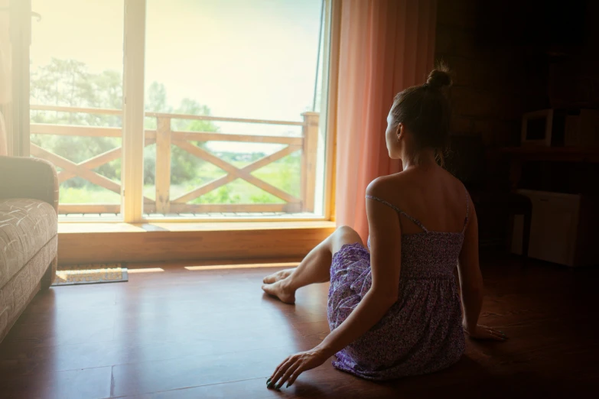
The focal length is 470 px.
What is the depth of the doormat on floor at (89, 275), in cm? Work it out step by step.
Edges: (55, 277), (127, 273)
Actual size ~ 36.4 cm
Size in pixels = sqrt((127 - 55)**2 + (277 - 273)**2) = 72 px
Depth = focal length * actual size / size in pixels = 470 * 36.4 / 72 = 237.6 cm
